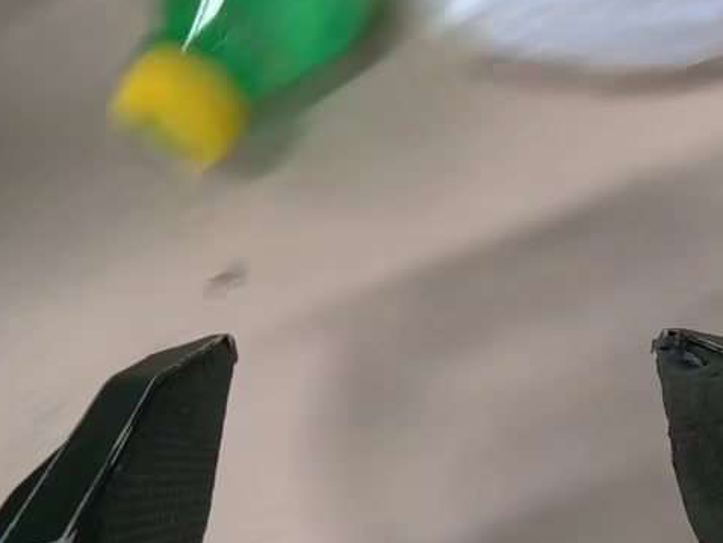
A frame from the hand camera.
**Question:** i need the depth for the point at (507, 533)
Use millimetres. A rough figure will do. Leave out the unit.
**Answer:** 113

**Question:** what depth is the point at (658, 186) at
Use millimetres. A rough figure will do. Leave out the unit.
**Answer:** 149

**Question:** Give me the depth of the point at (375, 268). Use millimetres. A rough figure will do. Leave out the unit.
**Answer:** 157

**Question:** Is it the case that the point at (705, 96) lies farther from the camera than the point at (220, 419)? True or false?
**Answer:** True.

